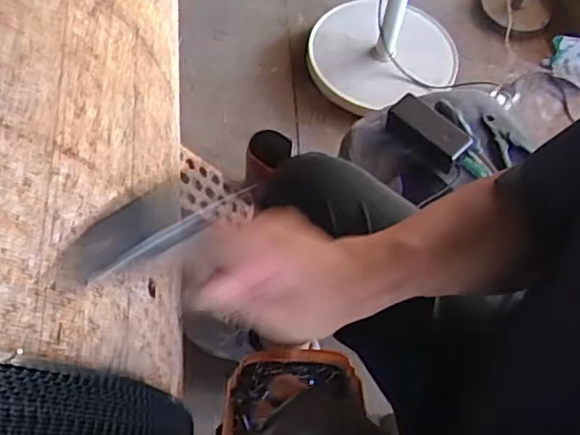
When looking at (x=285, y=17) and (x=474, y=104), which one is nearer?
(x=474, y=104)

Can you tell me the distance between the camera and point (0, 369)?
0.326m

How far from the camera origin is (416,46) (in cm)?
125.9

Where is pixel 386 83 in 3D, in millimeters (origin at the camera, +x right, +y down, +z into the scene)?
(203, -280, 1223)

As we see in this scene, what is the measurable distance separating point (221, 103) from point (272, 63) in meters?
0.153

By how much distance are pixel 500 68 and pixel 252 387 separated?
1.072m

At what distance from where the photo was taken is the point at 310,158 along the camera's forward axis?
0.604 m

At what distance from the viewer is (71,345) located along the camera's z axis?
376mm

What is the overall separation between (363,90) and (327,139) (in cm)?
13.4

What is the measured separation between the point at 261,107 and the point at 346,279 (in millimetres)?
934

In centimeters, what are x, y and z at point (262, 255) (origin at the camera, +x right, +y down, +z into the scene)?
(-1.7, 2.3, 35.4)

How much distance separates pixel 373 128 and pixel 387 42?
388 millimetres

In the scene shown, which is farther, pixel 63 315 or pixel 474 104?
pixel 474 104

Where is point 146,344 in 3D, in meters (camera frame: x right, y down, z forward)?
(-0.111, 0.098, 0.451)

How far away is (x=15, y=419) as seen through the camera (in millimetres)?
321

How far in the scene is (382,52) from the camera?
1.253 m

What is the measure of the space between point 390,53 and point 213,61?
1.280 feet

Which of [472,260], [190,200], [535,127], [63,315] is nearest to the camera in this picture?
[63,315]

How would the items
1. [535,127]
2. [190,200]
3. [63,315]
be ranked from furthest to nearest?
[535,127], [190,200], [63,315]

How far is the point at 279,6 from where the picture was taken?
4.475 feet

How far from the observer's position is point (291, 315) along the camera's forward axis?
1.192ft

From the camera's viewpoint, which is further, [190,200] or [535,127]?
[535,127]

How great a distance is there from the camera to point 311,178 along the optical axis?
60.3 cm
